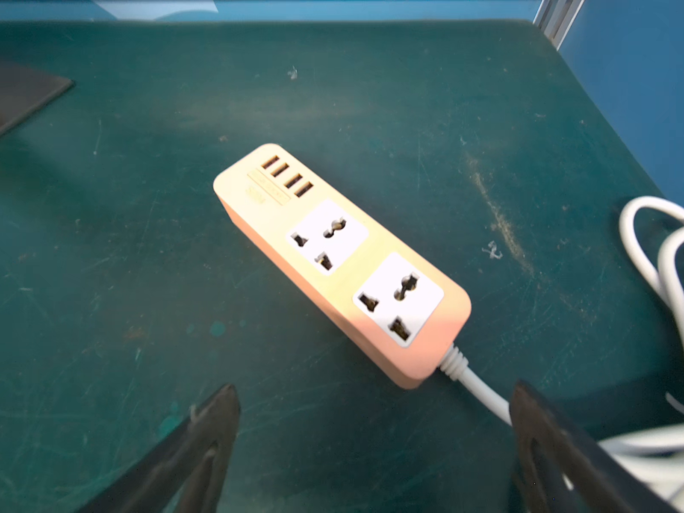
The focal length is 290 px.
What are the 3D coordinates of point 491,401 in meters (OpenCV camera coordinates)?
(0.075, 0.067, 0.141)

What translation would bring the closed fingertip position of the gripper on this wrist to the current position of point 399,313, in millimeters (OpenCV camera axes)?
(20, -19, 46)

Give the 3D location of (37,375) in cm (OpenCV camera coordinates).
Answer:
(-15.2, 5.5, 16.3)

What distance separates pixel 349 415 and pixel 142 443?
0.10m

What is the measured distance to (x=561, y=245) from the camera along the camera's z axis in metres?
0.19

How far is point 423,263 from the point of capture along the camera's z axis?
0.16 meters

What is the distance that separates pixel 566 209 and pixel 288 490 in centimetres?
24.3

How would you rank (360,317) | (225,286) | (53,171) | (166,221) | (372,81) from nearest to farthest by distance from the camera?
(360,317) < (225,286) < (166,221) < (53,171) < (372,81)

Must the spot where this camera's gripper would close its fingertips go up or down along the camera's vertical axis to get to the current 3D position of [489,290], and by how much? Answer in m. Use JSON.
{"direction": "up", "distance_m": 0.026}

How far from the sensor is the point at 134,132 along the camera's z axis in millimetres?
249

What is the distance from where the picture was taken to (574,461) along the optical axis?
0.217 ft

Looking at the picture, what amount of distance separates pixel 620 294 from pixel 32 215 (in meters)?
0.39

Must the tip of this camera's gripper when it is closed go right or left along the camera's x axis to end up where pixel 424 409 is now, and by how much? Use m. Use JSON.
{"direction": "right", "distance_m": 0.033}

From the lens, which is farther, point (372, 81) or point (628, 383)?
point (372, 81)

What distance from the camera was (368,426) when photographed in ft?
0.48

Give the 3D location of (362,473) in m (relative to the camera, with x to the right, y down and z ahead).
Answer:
(0.010, 0.093, 0.138)

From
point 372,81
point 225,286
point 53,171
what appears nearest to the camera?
point 225,286

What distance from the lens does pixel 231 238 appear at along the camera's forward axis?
19.8cm

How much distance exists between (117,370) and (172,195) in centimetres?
10.9

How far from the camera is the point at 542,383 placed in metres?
0.15

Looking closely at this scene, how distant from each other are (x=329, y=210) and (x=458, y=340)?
0.10m

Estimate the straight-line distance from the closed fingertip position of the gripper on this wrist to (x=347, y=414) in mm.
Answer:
59

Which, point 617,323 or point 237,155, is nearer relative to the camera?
point 617,323

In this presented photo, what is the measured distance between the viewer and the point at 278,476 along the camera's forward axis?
0.457 feet

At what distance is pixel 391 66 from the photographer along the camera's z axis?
11.59 inches

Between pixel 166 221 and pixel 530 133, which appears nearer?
pixel 166 221

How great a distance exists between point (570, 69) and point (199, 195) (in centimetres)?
39.5
